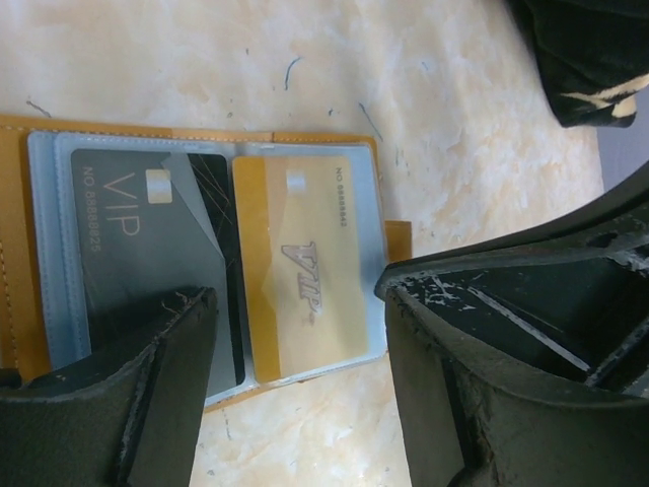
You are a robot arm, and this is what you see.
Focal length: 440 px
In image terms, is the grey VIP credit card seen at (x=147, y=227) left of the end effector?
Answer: Yes
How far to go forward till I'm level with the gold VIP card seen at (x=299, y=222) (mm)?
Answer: Around 37 mm
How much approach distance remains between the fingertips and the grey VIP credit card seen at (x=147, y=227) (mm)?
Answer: Around 12 mm
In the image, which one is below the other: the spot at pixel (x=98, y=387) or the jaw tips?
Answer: The spot at pixel (x=98, y=387)
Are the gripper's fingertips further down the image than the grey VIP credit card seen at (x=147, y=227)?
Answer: Yes
